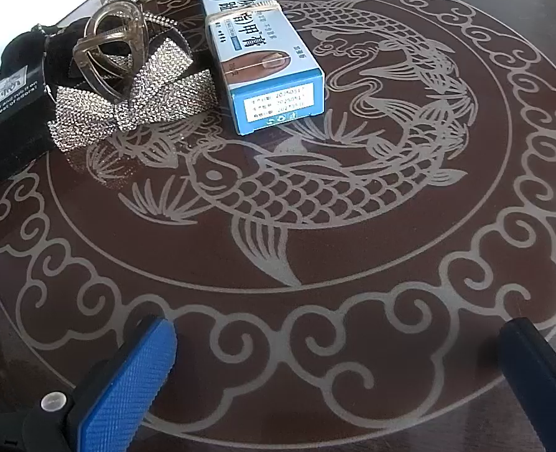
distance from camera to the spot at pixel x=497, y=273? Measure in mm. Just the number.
117

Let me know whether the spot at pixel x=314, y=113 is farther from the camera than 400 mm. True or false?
false

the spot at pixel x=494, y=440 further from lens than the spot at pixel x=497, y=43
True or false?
false

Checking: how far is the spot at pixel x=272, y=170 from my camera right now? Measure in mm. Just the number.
154

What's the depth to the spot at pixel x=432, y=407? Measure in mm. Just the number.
98

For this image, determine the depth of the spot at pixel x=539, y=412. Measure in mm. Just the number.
69

